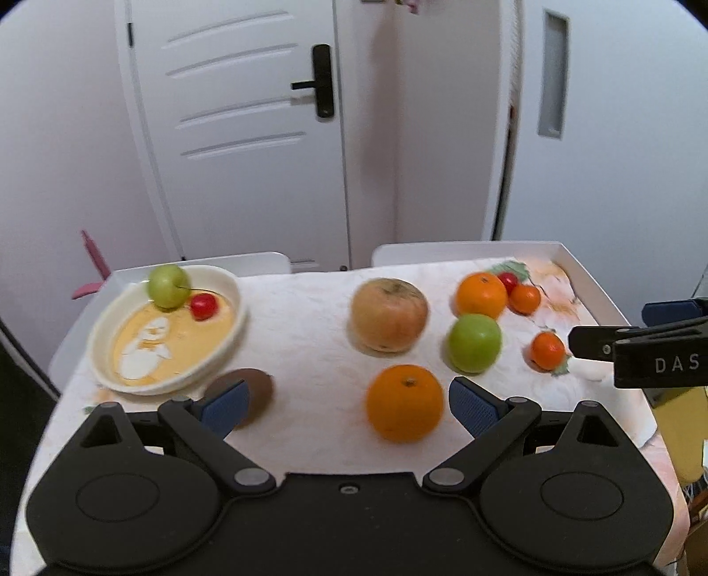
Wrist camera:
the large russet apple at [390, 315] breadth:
0.071 meters
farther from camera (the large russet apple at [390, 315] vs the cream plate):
the cream plate
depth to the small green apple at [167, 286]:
0.354 meters
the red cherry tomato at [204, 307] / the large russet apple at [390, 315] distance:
0.213 meters
